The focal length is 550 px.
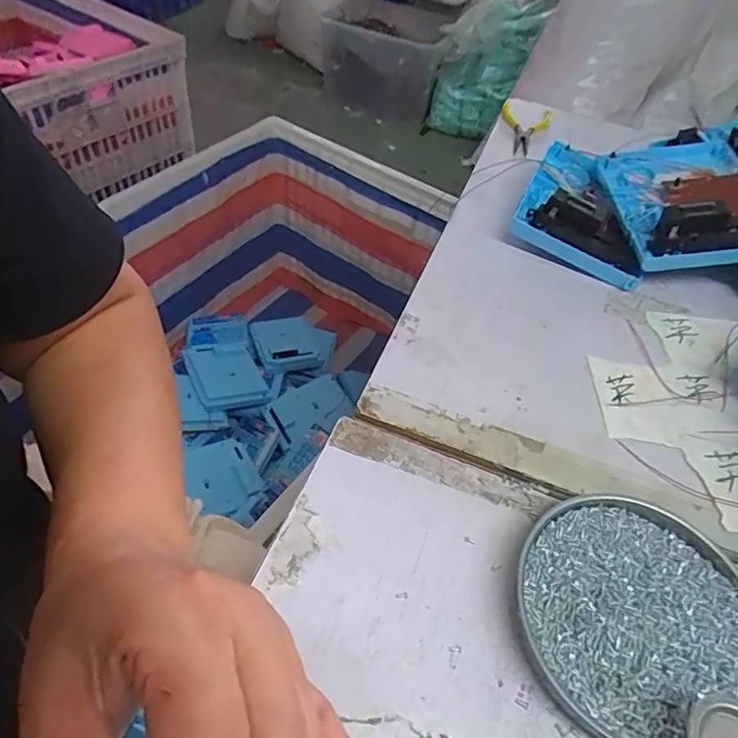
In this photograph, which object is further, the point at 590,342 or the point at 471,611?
the point at 590,342

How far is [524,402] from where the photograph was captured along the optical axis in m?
0.413

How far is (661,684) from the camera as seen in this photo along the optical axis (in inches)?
11.44

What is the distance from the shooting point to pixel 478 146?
1.978 m

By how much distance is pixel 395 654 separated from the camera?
0.301m

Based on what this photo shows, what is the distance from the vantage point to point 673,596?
1.053 feet

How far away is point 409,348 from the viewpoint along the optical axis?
0.437 m

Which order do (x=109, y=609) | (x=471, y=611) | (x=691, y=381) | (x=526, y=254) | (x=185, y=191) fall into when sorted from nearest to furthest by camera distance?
(x=109, y=609) < (x=471, y=611) < (x=691, y=381) < (x=526, y=254) < (x=185, y=191)

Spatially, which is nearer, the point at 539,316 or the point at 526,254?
the point at 539,316

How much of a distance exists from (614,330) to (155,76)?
1.426m

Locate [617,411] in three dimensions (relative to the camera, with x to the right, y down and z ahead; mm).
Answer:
(187, 32, 414)

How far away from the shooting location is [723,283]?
0.515 meters

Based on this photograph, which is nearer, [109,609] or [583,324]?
[109,609]

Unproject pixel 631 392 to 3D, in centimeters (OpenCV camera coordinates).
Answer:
(20.5, 1.8, 42.9)

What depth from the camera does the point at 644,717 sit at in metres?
0.278

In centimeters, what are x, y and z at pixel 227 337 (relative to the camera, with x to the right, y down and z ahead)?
(-30.7, -6.9, 119.2)

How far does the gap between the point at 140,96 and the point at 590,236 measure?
4.484 ft

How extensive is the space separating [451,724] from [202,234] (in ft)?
3.439

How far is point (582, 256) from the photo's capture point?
510mm

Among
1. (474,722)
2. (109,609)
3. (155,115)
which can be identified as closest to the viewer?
(109,609)

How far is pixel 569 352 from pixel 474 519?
18.0 centimetres

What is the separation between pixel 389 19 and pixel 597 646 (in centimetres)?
225.7

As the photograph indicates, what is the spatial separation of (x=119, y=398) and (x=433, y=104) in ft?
6.701
